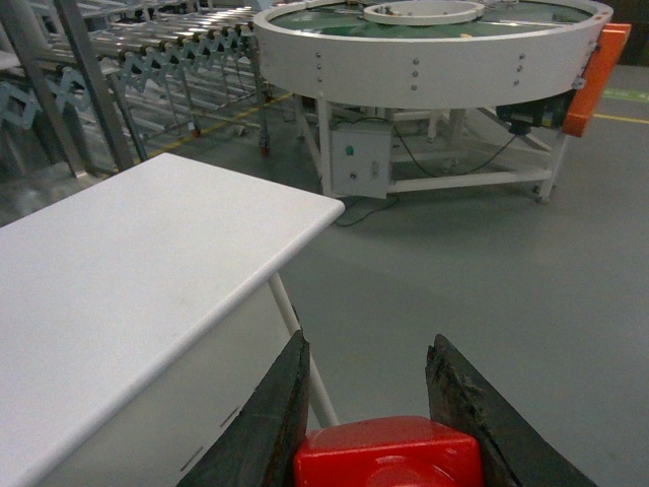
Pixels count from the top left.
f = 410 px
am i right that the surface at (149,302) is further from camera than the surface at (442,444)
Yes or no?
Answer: yes
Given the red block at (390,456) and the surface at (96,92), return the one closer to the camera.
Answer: the red block at (390,456)
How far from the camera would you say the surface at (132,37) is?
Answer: about 82.6 inches
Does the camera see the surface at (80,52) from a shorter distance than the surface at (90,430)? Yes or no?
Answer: no
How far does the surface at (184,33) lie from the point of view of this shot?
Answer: about 82.3 inches
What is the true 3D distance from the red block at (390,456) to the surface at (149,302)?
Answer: about 20.8 inches
